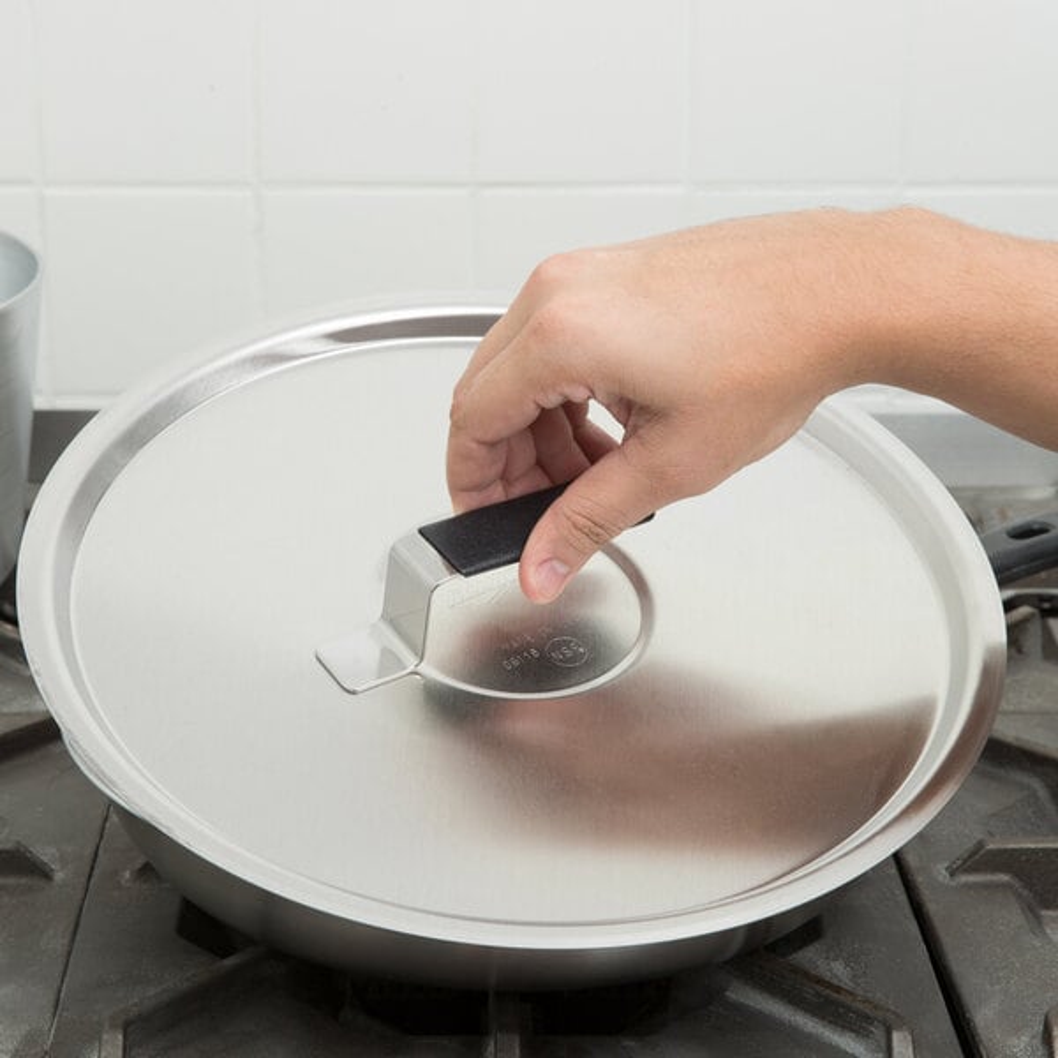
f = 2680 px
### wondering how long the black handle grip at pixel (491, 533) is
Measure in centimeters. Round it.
8 cm

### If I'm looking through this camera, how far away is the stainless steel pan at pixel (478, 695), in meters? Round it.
0.96 m

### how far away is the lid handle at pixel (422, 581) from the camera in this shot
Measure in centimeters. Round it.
94 cm

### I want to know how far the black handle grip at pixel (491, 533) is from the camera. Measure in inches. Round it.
37 in

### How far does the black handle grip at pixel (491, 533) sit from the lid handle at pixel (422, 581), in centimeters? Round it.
3 cm

